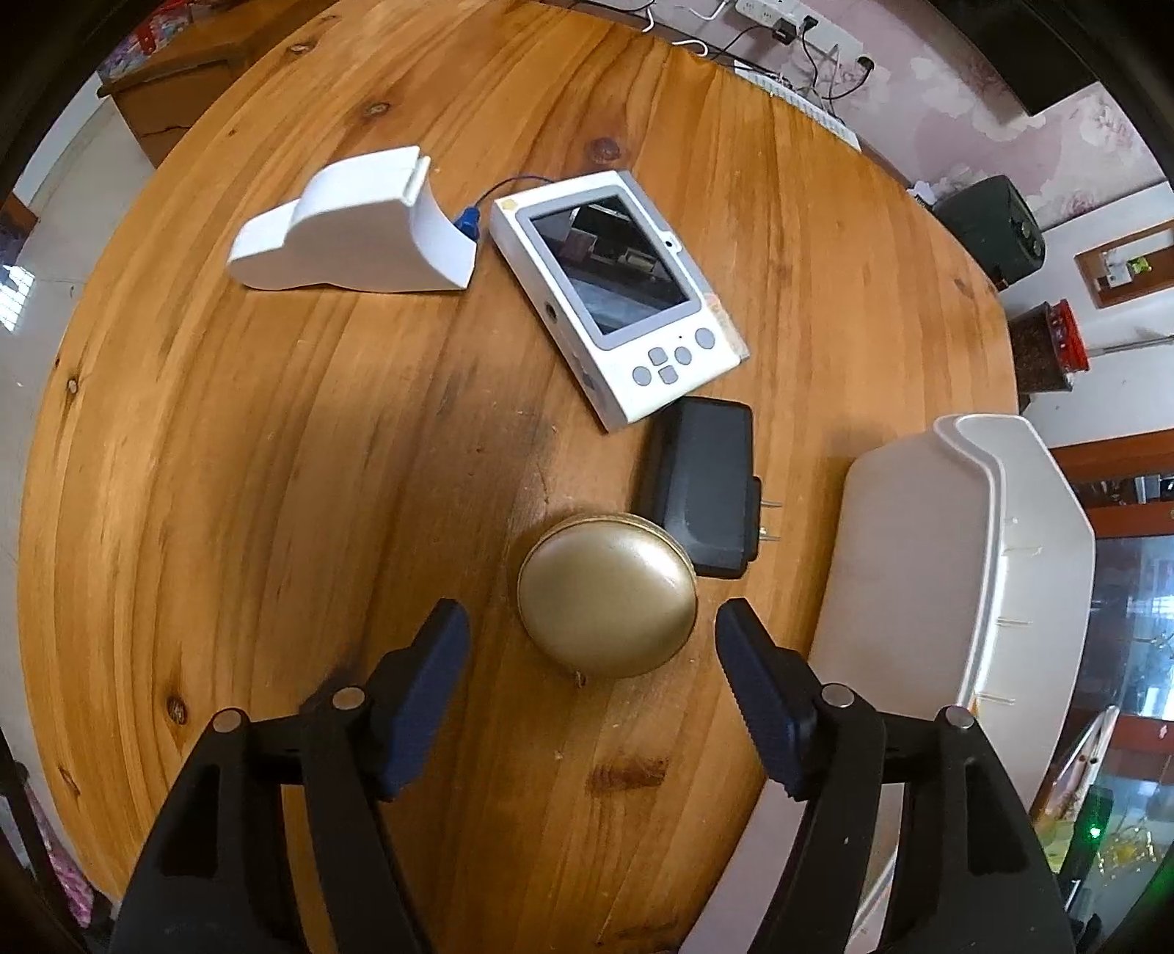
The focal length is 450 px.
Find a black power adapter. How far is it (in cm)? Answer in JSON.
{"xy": [698, 485], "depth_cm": 13.8}
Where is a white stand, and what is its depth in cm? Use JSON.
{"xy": [368, 227], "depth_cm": 9.6}
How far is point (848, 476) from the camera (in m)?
0.178
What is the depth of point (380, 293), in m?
0.136
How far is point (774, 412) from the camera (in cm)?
17.7
